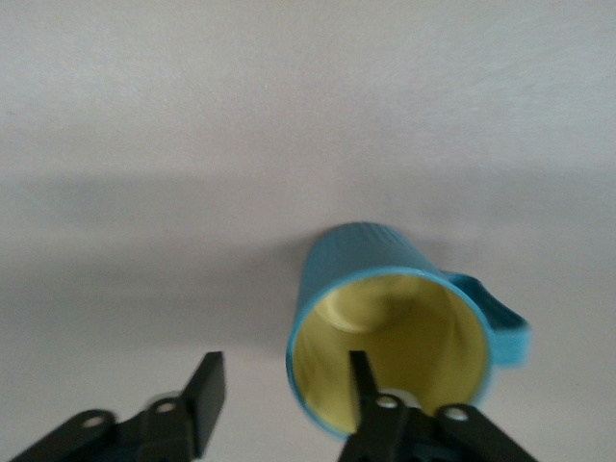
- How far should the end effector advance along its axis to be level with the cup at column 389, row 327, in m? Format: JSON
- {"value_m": 0.083}
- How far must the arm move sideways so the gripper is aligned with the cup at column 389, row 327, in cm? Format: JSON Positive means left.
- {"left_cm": -6.4}
